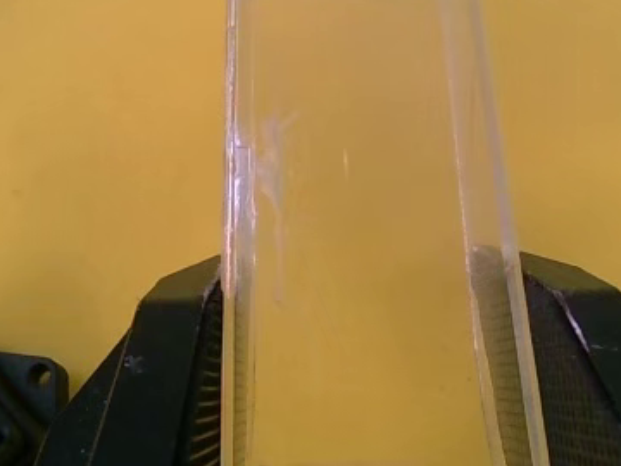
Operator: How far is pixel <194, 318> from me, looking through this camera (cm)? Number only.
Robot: 7.3
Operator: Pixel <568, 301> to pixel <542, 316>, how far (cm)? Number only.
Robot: 0.5
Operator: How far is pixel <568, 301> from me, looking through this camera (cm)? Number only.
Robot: 7.5
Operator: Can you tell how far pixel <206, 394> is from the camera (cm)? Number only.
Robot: 6.8
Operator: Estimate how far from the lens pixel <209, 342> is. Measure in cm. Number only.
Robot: 7.3
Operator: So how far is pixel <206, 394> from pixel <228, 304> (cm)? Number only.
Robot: 1.6
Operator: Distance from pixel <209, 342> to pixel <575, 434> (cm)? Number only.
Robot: 3.9
